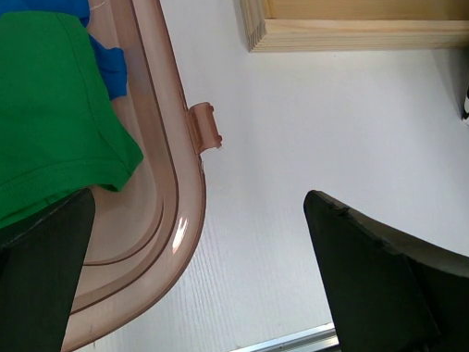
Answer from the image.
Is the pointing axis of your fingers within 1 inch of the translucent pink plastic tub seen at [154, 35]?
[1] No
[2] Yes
[1]

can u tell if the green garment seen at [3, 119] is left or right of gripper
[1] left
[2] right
[1]

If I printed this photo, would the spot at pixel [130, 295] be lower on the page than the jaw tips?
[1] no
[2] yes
[2]

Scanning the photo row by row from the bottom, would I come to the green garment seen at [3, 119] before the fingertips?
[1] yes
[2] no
[2]

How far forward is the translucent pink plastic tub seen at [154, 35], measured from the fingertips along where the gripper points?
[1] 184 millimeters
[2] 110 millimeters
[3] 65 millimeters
[1]

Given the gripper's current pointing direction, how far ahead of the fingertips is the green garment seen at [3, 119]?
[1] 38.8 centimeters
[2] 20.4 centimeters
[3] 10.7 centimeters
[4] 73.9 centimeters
[3]

